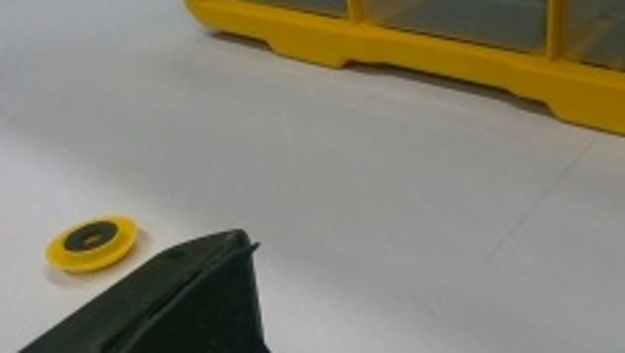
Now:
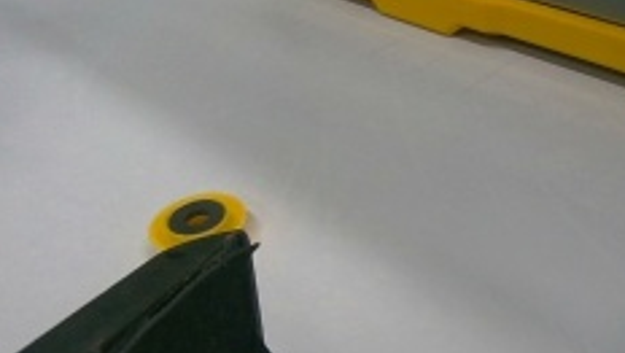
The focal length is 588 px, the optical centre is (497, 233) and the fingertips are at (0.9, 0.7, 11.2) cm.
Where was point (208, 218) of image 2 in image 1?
[101, 236]
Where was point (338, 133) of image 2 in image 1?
[229, 159]
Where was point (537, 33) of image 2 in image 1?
[412, 58]
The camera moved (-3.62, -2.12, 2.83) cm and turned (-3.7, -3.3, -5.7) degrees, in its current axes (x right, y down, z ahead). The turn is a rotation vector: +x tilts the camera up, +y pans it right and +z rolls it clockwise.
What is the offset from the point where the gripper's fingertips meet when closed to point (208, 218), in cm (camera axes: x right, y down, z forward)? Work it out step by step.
Same point in image 1: (101, 236)
Lens distortion: small
Corrected for the turn = (101, 236) rotated by (3.7, 3.3, 5.7) degrees = (150, 162)
Shift in x = 150 - 208 = -58 px
Pixels from centre = 150 - 497 = -347 px
Depth = (focal length * move right - pixels from centre * move ahead) / shift = (588 * (-3.62) - (-347) * 2.83) / (-58) = (-2128.56 - (-982.01)) / (-58) = -1146.55 / (-58) = 19.8 cm
Right of the camera = (x - centre x) * depth / focal length = (208 - 497) * 19.8 / 588 = -9.7 cm
Down from the camera = (y - centre y) * depth / focal length = (218 - 233) * 19.8 / 588 = -0.5 cm
From the fingertips = (right, down, depth) - fingertips = (-9.7, -0.5, 19.8) - (0.9, 0.7, 11.2) = (-10.6, -1.2, 8.6) cm
Between the fingers? no
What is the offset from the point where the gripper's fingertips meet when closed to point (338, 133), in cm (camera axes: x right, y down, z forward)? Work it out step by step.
Same point in image 1: (229, 159)
Lens distortion: small
Corrected for the turn = (229, 159) rotated by (3.7, 3.3, 5.7) degrees = (276, 98)
Shift in x = 276 - 338 = -62 px
Pixels from centre = 276 - 497 = -221 px
Depth = (focal length * move right - pixels from centre * move ahead) / shift = (588 * (-3.62) - (-221) * 2.83) / (-62) = (-2128.56 - (-625.43)) / (-62) = -1503.13 / (-62) = 24.2 cm
Right of the camera = (x - centre x) * depth / focal length = (338 - 497) * 24.2 / 588 = -6.5 cm
Down from the camera = (y - centre y) * depth / focal length = (133 - 233) * 24.2 / 588 = -4.1 cm
From the fingertips = (right, down, depth) - fingertips = (-6.5, -4.1, 24.2) - (0.9, 0.7, 11.2) = (-7.4, -4.8, 13.0) cm
Between the fingers? no
